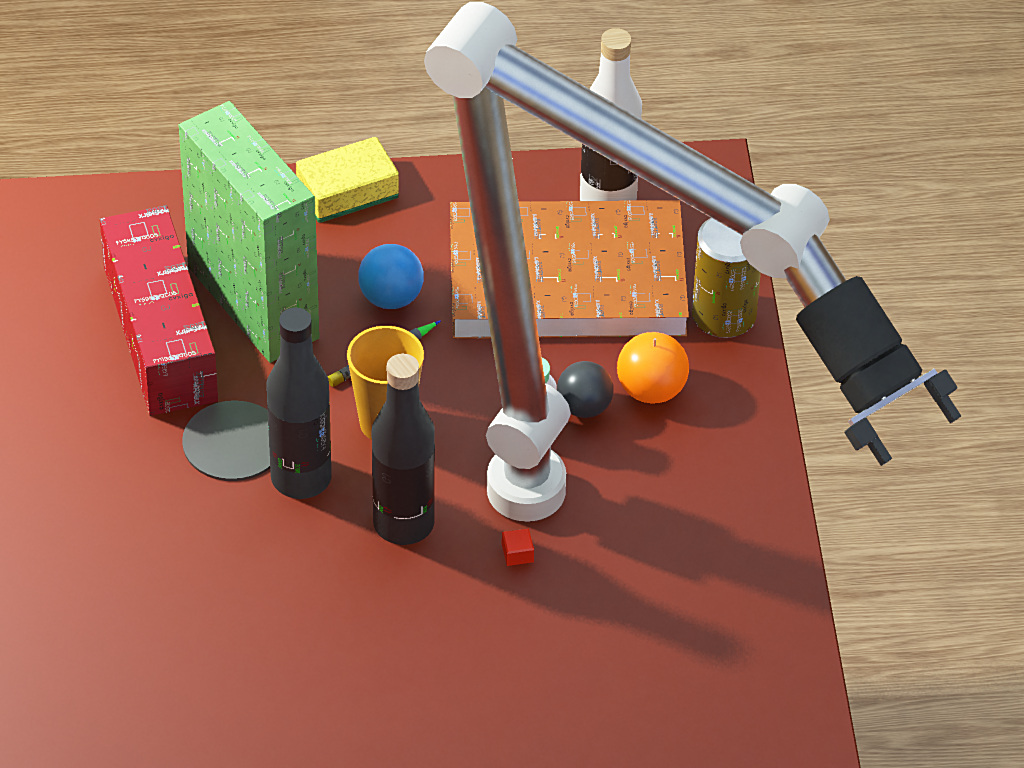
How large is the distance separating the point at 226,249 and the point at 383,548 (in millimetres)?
355

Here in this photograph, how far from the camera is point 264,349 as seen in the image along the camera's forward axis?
402.4 centimetres

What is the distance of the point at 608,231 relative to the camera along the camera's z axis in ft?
13.499

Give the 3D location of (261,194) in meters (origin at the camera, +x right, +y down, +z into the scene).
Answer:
(-0.244, -0.185, 3.892)

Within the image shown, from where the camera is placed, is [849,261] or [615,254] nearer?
[615,254]

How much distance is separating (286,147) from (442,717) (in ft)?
6.140

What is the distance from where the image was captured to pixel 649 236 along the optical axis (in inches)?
161.85

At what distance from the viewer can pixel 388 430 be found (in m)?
3.767

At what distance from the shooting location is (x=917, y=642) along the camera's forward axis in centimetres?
494.9

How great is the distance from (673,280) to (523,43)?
5.276 feet

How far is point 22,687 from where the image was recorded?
3.760 m

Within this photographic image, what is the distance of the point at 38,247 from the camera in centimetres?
412.8

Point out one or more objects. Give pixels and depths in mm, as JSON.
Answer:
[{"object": "sponge", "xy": [349, 178], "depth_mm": 4146}, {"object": "book", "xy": [584, 269], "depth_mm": 4079}]

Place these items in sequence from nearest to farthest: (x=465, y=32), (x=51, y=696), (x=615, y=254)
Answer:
(x=465, y=32) → (x=51, y=696) → (x=615, y=254)

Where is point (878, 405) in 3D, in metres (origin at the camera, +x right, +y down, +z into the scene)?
(0.327, 0.019, 3.564)

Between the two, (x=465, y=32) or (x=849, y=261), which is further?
(x=849, y=261)

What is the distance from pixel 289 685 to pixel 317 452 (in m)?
0.242

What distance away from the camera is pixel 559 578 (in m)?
3.856
